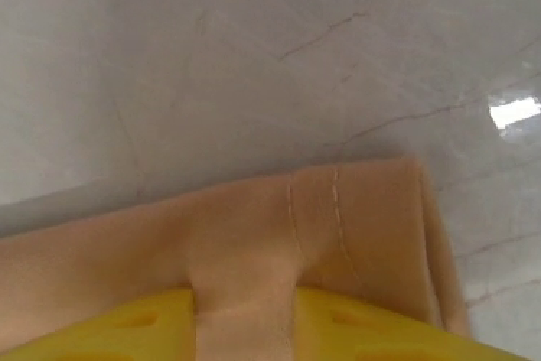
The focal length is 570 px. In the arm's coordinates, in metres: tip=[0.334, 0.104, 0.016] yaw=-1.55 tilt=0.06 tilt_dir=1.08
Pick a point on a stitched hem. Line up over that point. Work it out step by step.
Stitched hem: pixel (355, 217)
Spot straight below the gripper: (241, 316)
Error right in the image ≈ 0.016 m
Error up in the image ≈ 0.021 m
Image right, in the arm's axes = (cos(yaw), sin(yaw)) = (cos(-1.55), sin(-1.55)) = (0.021, -1.000)
Image up, in the arm's axes = (-sin(yaw), cos(yaw)) = (1.000, 0.021)
Move = error right × image right + error up × image up = 0.016 × (0.021, -1.000) + 0.021 × (1.000, 0.021) = (0.021, -0.016) m
Goal = tip + move = (0.334, 0.104) + (0.021, -0.016) = (0.355, 0.088) m
Length of the move = √(0.021² + (-0.016)²) = 0.026 m
Lined up before the move (within 0.02 m)? 0.026 ≥ 0.02, so no
